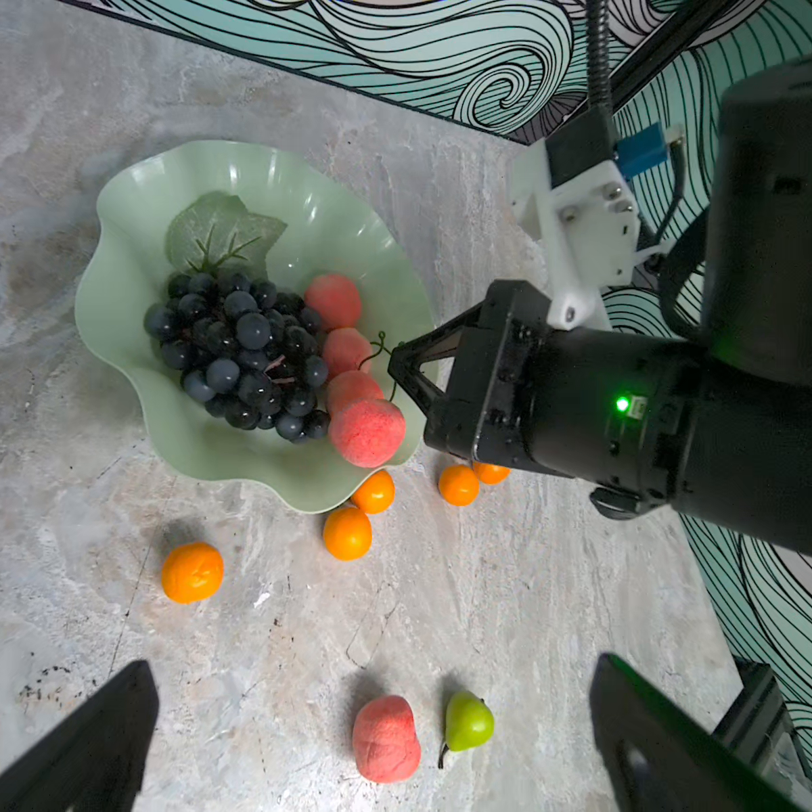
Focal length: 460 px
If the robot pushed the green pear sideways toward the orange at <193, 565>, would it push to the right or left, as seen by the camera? left
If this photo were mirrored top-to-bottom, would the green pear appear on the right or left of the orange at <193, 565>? right
